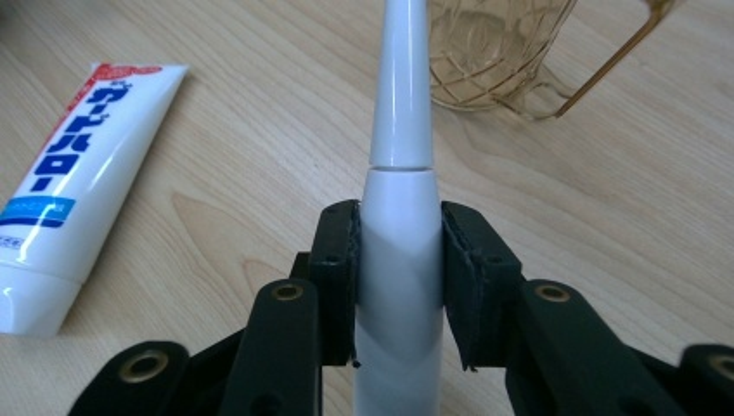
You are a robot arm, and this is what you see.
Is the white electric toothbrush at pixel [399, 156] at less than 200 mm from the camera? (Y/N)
Y
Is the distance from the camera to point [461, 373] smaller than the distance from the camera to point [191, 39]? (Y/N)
Y
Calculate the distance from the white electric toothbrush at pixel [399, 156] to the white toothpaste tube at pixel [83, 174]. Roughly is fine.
~163 mm
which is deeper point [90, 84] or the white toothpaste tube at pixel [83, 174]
Point [90, 84]
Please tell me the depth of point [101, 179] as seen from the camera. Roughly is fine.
~179 mm
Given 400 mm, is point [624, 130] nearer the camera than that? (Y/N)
Y
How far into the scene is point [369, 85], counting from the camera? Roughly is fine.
~209 mm
